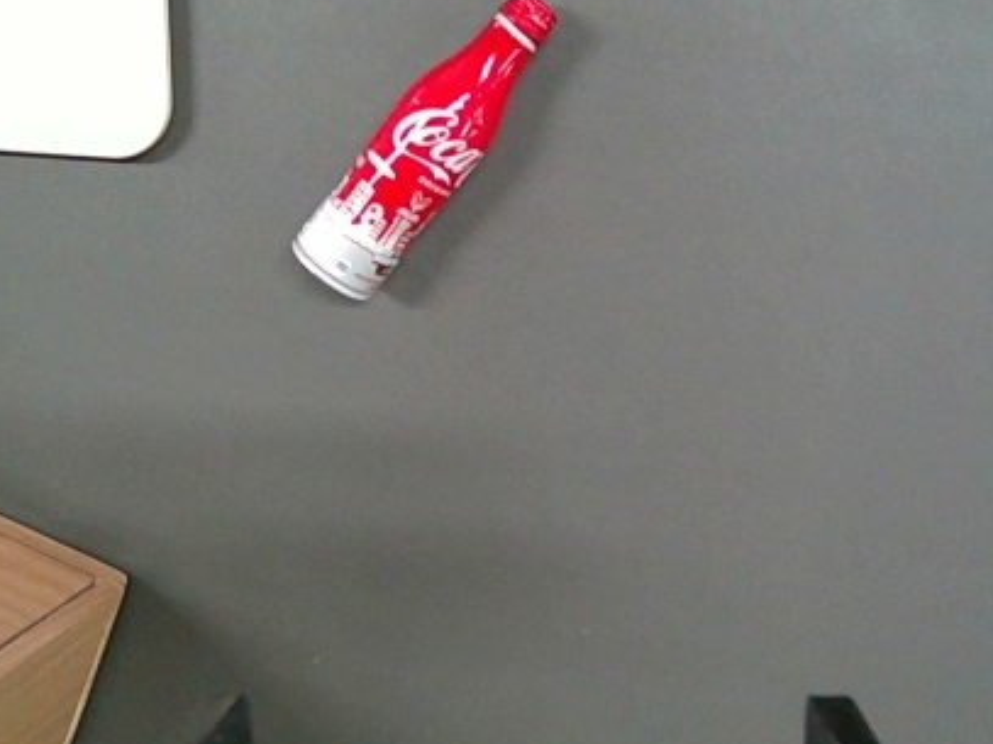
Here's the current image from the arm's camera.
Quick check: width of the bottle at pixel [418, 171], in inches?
It's about 2.0 inches across.
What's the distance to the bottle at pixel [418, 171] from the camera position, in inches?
Roughly 19.1 inches.
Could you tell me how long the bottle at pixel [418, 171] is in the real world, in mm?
Maybe 186 millimeters.
